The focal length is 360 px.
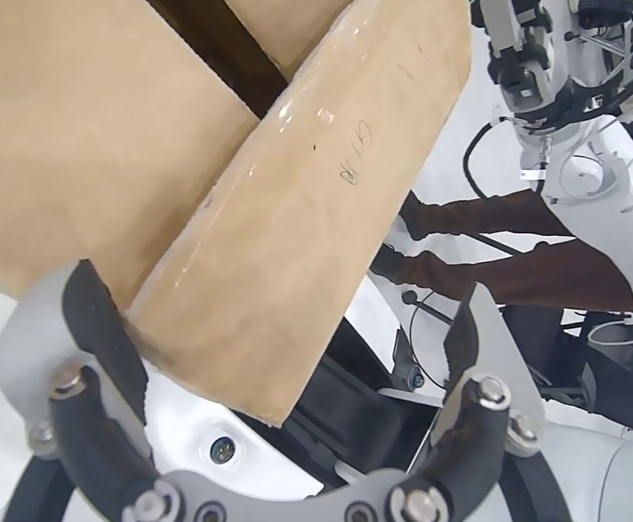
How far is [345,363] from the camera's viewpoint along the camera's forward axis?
86.7cm

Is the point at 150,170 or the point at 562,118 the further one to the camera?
the point at 562,118

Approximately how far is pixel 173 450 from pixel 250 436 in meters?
0.140

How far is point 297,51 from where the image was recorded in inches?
9.20

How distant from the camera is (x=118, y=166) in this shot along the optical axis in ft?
0.436

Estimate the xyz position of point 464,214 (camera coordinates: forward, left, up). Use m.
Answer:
(1.295, -0.521, 0.163)

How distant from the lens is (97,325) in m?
0.086

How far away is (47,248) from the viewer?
0.397ft

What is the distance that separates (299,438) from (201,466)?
24.6cm

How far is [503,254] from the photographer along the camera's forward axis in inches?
74.50

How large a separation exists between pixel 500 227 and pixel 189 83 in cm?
124.8

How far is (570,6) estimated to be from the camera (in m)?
2.663

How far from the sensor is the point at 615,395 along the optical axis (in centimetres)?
128.9

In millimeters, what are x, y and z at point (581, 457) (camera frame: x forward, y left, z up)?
(423, -318, -234)

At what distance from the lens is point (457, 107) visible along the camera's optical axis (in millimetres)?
1685

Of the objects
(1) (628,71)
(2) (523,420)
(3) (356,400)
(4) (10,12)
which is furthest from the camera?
(3) (356,400)

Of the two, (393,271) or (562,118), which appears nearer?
(562,118)

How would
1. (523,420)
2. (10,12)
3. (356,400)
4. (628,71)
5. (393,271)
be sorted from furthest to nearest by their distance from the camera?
(393,271), (356,400), (628,71), (10,12), (523,420)

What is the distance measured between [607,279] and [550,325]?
2.156ft

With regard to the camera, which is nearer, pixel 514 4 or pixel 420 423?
pixel 514 4

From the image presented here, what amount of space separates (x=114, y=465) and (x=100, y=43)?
14.2 cm

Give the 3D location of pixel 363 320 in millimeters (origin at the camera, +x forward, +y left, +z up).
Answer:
(857, -112, -142)

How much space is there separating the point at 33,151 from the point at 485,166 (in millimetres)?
2020
